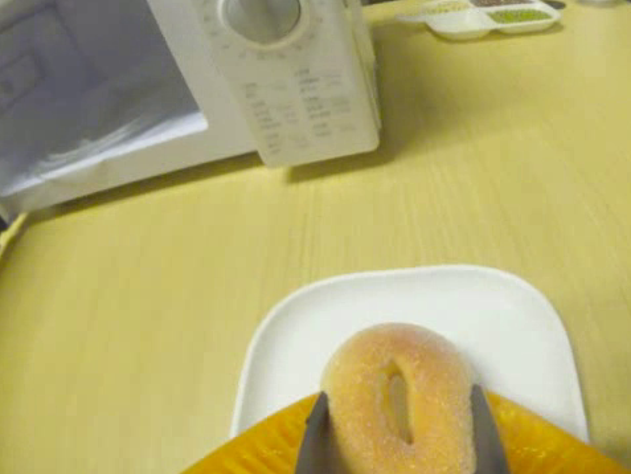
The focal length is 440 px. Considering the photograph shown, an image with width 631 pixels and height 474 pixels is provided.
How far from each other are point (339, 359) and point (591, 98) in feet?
0.988

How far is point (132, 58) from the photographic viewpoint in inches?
11.28

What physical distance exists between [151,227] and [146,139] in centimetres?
8.1

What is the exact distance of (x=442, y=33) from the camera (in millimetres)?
411

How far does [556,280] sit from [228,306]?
0.179 meters

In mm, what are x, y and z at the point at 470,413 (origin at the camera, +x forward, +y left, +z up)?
(121, -48, -67)

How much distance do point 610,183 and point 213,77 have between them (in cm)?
27.2

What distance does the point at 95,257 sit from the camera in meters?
0.324

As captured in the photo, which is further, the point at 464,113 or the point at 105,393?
the point at 464,113

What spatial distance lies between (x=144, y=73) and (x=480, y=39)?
1.146ft

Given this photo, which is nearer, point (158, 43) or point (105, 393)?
point (105, 393)

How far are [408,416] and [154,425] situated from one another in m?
0.148

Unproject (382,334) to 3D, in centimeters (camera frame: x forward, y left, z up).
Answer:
(15.2, -2.4, -4.1)

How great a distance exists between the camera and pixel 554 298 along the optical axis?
0.176 m

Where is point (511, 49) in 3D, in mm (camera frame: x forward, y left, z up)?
(363, -193, 220)

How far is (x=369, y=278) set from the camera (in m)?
0.209

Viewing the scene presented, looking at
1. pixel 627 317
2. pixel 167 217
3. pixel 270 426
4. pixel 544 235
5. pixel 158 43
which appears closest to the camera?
pixel 270 426

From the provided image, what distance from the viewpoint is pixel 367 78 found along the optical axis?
10.08 inches

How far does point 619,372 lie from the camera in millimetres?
139

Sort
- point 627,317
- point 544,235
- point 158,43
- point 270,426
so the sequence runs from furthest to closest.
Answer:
point 158,43 > point 544,235 > point 627,317 > point 270,426

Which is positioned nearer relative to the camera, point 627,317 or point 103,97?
point 627,317

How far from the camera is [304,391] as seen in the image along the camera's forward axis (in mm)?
182

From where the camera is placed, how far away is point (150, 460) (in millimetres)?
185
